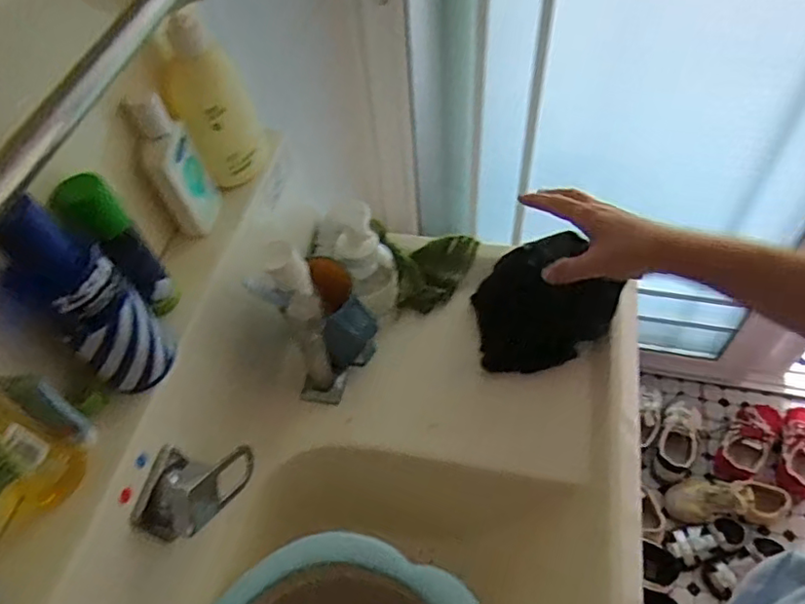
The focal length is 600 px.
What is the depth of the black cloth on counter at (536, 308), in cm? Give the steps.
Edges: (470, 301), (619, 301)
Actual size ≈ 15.3 cm
Apparent size = 619 - 470 = 149 px
Depth = focal length × actual size / apparent size = 600 × 15.3 / 149 = 61.6 cm
